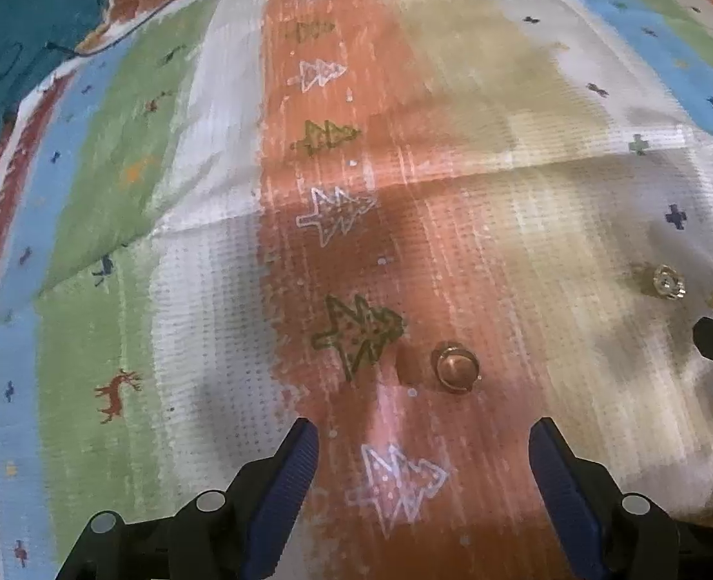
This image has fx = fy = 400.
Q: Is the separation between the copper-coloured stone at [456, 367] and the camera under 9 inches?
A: yes
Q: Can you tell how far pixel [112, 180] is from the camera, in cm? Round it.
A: The camera is 25 centimeters from pixel [112, 180].
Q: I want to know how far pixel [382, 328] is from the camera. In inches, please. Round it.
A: Maybe 7 inches.
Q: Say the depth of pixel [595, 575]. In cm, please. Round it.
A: Depth: 5 centimeters.
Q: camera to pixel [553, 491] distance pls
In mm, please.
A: 84 millimeters, roughly.
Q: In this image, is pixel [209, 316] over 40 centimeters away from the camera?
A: no
